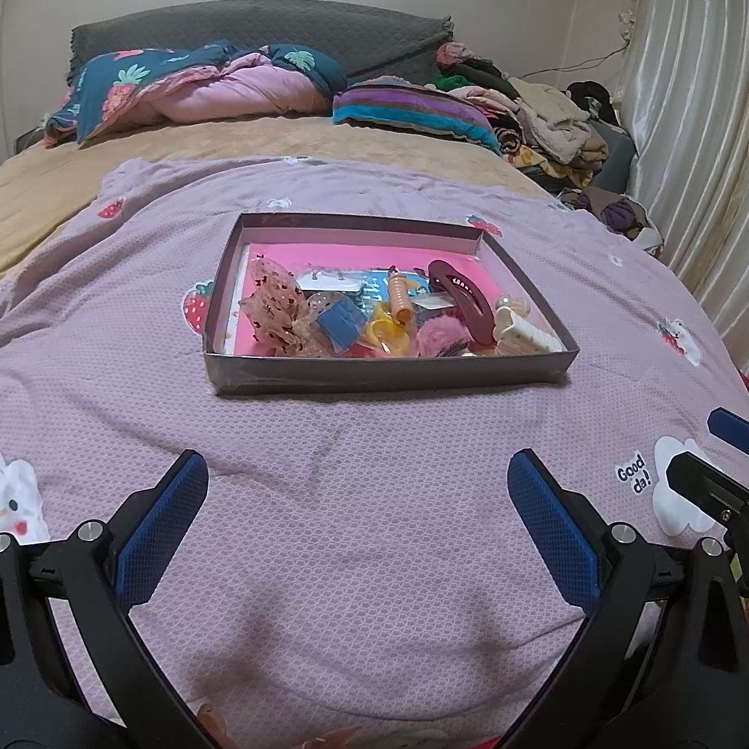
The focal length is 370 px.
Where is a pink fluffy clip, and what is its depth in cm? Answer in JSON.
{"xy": [436, 339], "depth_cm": 27.8}
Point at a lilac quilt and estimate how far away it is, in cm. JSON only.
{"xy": [356, 512], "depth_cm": 20.2}
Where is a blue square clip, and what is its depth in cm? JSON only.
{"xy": [338, 327], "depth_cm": 26.5}
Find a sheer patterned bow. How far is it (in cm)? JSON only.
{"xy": [278, 314], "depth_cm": 26.8}
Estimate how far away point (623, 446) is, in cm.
25.8
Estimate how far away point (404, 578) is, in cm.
17.6
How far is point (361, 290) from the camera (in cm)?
33.7
